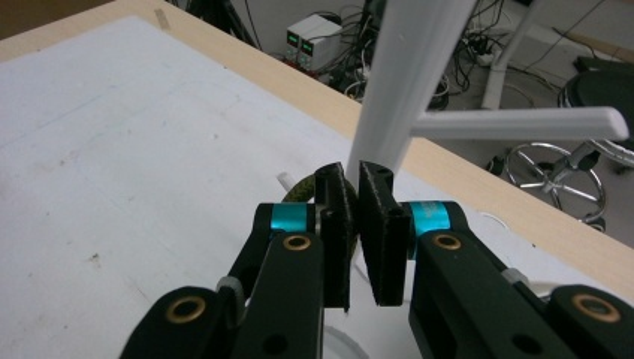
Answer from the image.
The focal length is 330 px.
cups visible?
no
Less than 90 cm between the lens and pixel [495, 180]?
yes
Can you see a horizontal peg?
yes
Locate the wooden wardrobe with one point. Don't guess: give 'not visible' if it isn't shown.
not visible
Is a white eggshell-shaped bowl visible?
no
